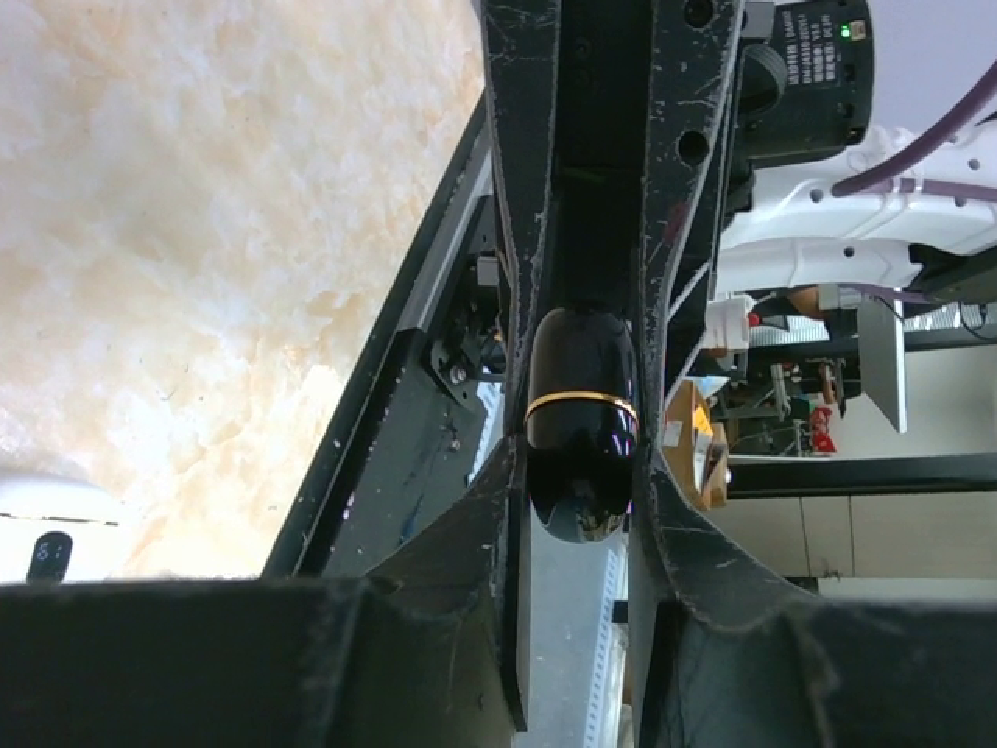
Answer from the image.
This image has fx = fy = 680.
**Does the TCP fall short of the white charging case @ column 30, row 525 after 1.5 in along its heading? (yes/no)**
no

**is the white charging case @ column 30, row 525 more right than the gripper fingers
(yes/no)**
no

